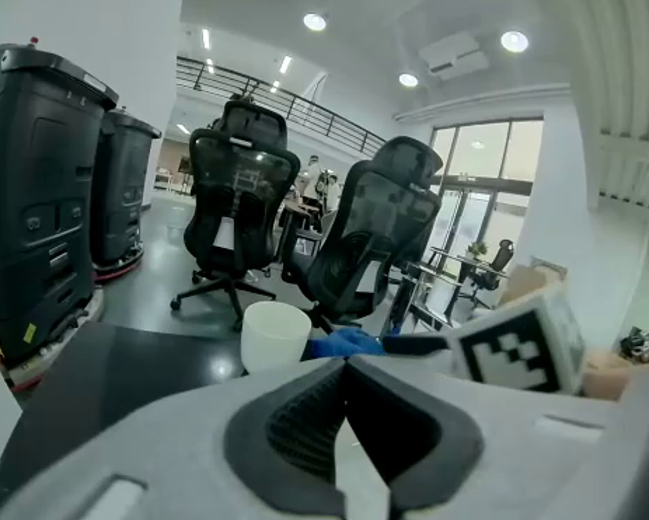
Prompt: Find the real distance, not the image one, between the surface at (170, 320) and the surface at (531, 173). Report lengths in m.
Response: 6.130 m

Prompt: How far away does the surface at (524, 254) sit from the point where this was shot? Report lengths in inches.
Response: 121.4 in

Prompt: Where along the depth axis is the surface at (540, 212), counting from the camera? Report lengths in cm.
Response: 284.7 cm

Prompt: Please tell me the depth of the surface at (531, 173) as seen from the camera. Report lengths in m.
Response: 3.154 m

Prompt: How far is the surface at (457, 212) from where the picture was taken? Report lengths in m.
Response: 4.736 m

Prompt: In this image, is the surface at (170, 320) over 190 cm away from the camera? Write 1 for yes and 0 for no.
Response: 0

